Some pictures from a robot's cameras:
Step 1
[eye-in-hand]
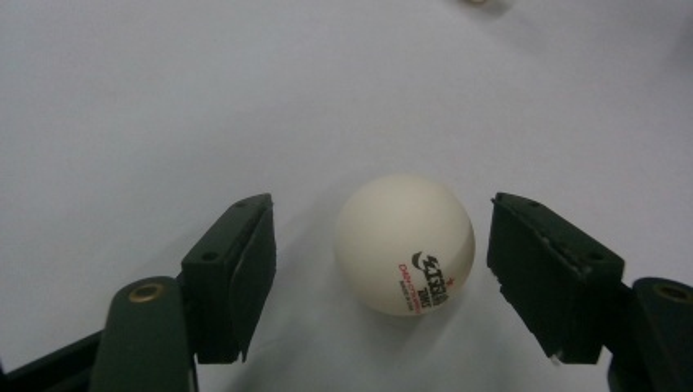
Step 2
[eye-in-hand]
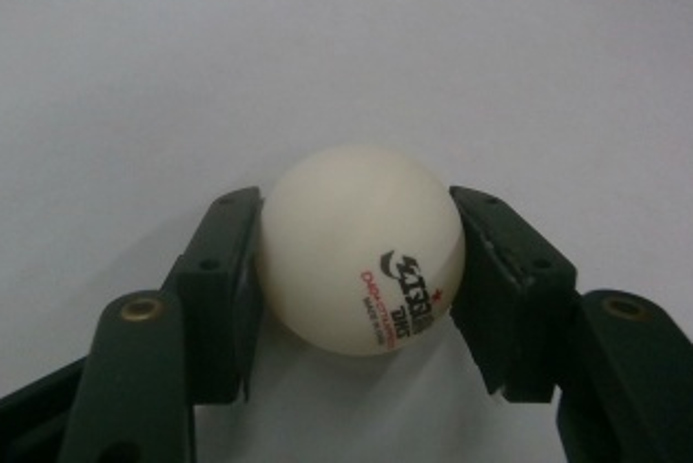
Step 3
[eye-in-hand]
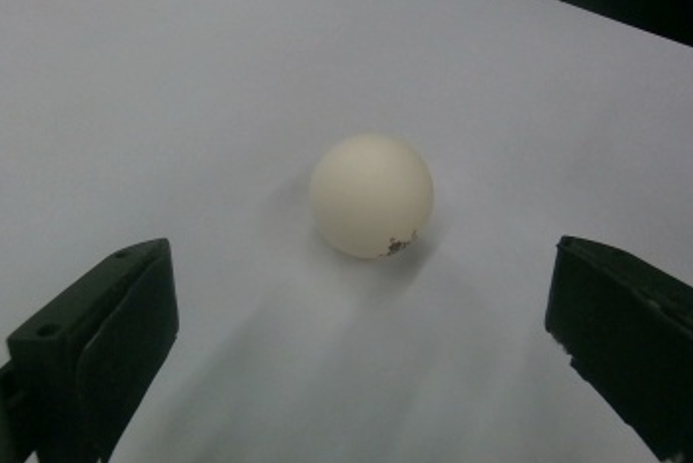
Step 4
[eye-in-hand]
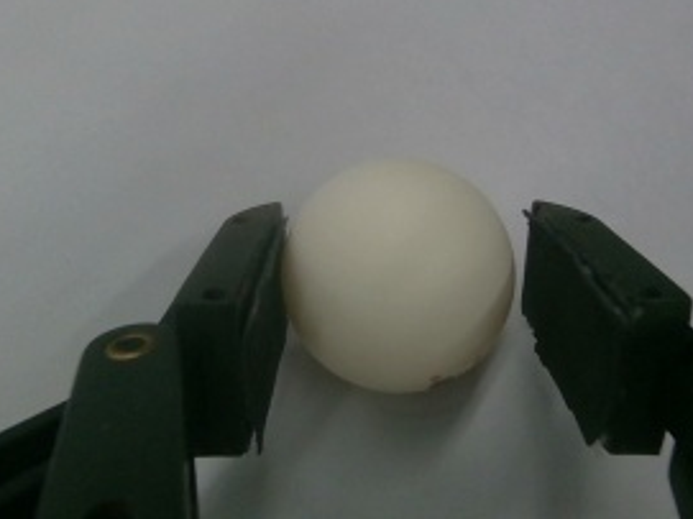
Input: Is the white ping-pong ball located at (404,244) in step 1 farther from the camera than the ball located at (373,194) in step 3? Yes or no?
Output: no
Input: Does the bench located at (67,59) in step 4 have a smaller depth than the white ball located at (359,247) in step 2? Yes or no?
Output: no
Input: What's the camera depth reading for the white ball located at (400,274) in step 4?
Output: 2.8 inches
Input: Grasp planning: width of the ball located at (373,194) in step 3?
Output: 1.5 inches
